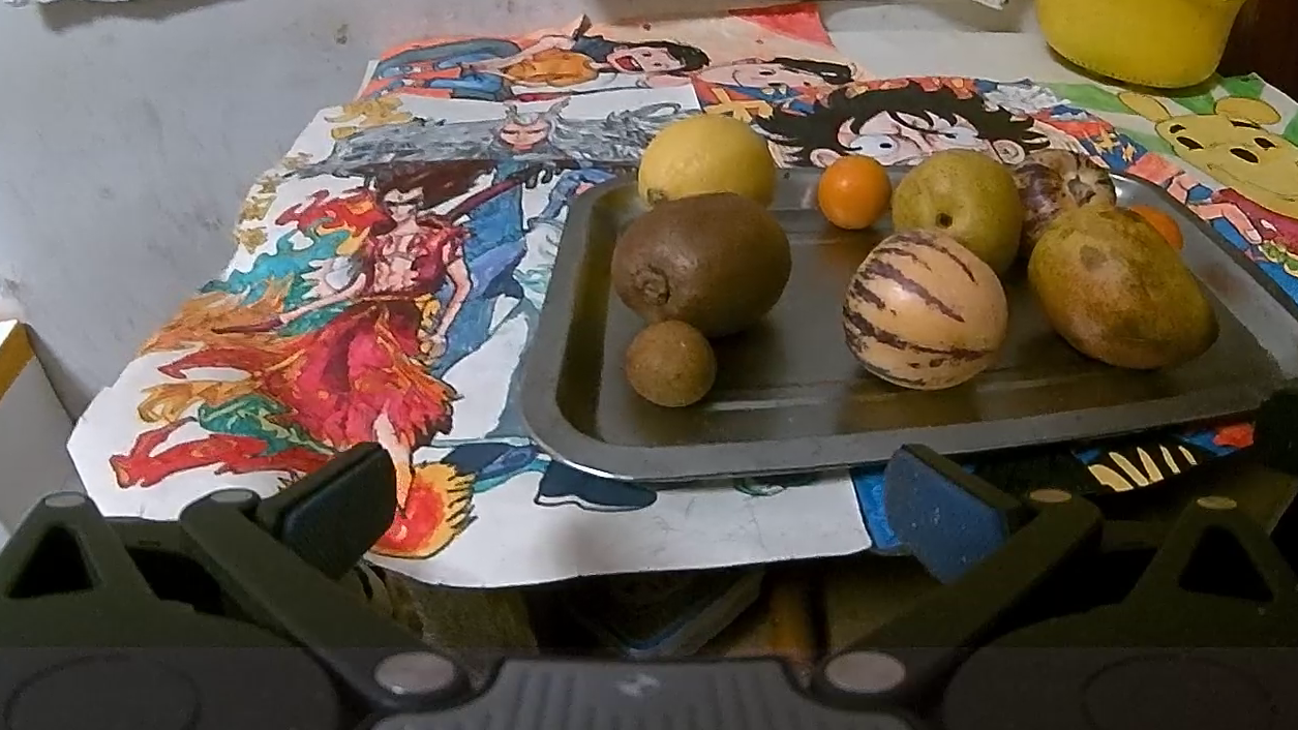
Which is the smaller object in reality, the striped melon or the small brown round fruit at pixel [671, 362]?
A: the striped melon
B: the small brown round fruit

B

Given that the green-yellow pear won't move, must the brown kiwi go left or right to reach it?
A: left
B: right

B

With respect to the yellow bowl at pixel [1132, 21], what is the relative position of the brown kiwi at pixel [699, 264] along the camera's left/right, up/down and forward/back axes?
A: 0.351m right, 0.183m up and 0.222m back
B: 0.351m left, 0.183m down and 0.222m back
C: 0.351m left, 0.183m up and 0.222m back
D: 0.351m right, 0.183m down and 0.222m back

B

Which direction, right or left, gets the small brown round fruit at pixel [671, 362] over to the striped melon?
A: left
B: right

B

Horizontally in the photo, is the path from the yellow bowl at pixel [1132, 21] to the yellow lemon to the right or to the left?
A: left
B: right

A

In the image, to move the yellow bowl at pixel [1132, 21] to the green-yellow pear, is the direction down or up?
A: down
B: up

A

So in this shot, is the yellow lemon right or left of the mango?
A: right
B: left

B

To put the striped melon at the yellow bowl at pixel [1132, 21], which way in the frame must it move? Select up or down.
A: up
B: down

A

